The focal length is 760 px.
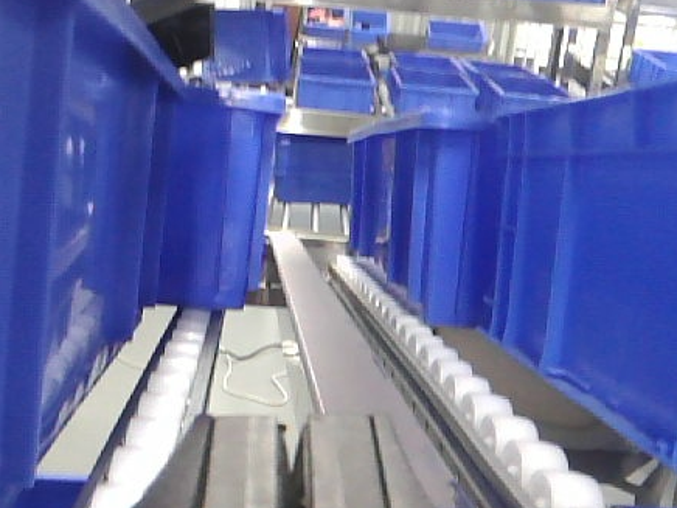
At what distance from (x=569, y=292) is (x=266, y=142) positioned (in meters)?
0.277

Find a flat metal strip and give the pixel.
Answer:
[328,344]

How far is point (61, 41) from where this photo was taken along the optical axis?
221mm

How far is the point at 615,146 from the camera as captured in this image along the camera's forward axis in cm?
38.5

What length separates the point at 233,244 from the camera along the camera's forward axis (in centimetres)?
59.7

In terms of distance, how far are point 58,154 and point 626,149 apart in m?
0.264

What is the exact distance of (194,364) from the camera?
1.539 ft

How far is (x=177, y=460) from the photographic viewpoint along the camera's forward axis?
9.3cm

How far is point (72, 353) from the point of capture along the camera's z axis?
12.50 inches

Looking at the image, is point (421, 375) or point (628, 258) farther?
point (421, 375)

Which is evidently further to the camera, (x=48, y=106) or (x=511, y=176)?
(x=511, y=176)

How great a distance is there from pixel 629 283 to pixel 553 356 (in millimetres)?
73

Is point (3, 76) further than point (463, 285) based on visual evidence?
No

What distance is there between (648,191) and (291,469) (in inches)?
12.09

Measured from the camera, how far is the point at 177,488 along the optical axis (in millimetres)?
86

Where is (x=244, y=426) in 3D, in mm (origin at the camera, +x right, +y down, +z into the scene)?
(-12, 22, 99)

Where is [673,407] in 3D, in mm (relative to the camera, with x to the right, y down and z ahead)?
(138, 64, 335)

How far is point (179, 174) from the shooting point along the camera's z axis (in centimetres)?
58.2
